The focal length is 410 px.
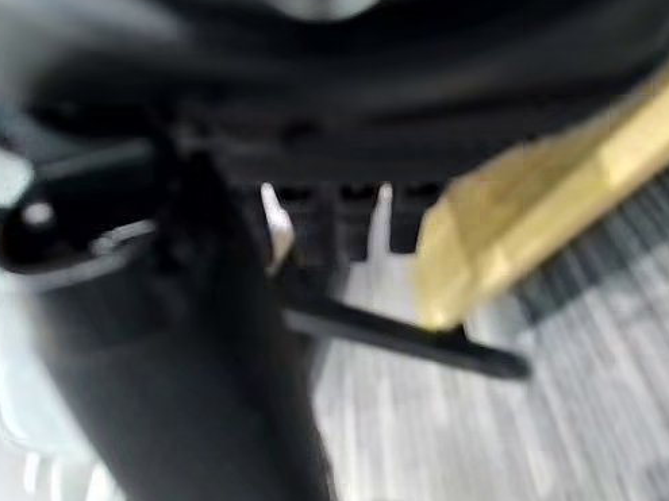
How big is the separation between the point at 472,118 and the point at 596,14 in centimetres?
1.6

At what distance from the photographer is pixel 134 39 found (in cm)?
4.4

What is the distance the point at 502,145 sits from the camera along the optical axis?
0.061 m

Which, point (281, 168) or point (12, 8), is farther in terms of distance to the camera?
point (281, 168)

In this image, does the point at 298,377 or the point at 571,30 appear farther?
the point at 298,377

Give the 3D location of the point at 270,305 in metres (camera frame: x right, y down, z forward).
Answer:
(-0.010, 0.009, 0.062)

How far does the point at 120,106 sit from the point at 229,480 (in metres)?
0.055

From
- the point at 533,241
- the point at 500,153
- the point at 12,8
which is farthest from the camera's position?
the point at 533,241

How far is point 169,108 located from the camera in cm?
5.1

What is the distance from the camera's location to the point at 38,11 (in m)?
0.042

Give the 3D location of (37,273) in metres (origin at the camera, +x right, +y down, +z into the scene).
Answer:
(-0.033, 0.003, 0.046)

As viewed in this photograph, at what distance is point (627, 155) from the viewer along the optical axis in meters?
0.242

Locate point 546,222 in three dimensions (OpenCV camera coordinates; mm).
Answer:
(153, -20, 287)

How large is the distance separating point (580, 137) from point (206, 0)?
30.0 centimetres

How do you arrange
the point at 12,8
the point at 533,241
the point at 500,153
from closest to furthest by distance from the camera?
1. the point at 12,8
2. the point at 500,153
3. the point at 533,241

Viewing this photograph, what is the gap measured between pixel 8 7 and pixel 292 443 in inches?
2.59

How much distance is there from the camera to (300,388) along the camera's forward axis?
0.225ft

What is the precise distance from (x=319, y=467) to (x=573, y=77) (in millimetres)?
73

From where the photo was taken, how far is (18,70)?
0.047m

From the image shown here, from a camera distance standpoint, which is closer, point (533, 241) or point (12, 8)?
point (12, 8)

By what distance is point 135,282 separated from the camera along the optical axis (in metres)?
0.047

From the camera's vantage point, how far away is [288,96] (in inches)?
1.92

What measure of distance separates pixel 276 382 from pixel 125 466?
0.024m
